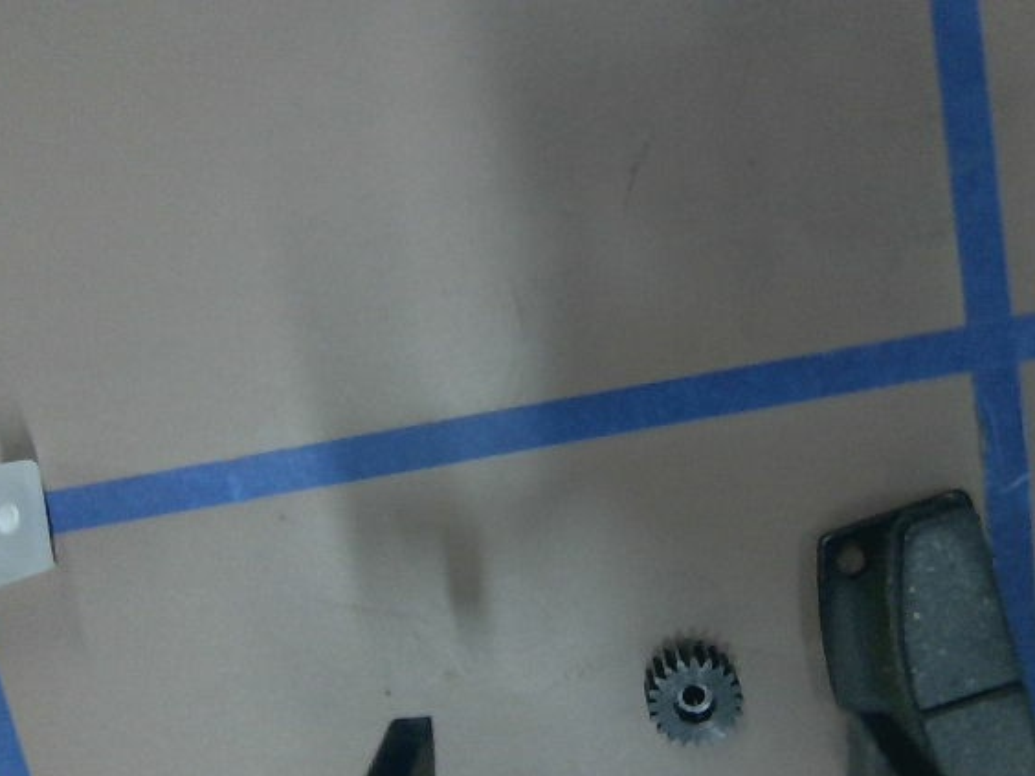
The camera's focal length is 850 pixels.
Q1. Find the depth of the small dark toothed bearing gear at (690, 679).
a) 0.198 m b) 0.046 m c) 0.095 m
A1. a)

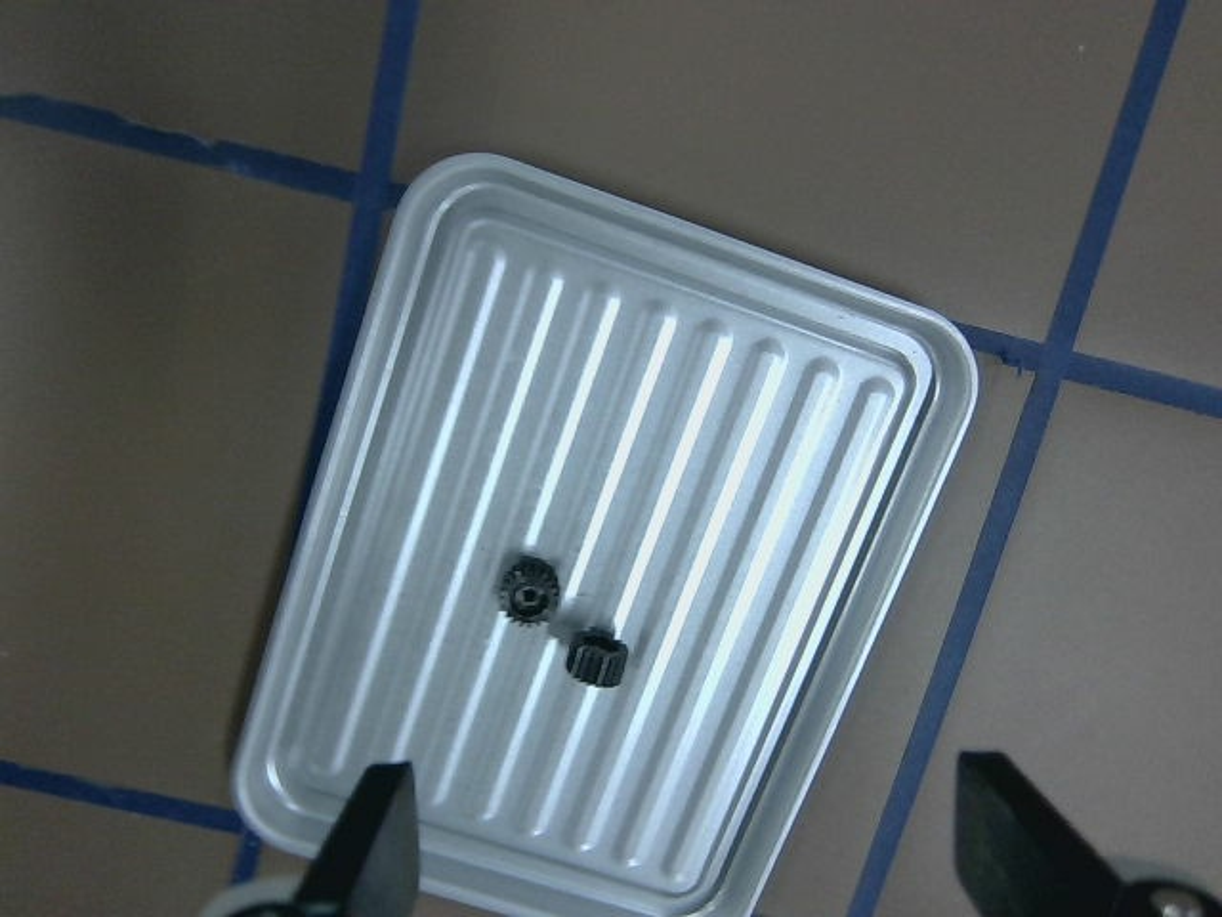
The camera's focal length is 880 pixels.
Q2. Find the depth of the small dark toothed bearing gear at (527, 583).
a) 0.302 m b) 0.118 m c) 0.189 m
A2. a)

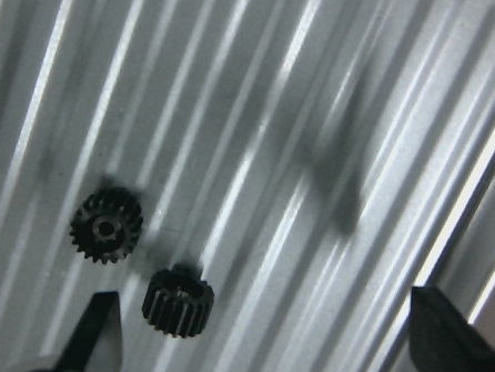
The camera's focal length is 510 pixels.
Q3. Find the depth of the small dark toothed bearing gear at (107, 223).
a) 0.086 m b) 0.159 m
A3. b)

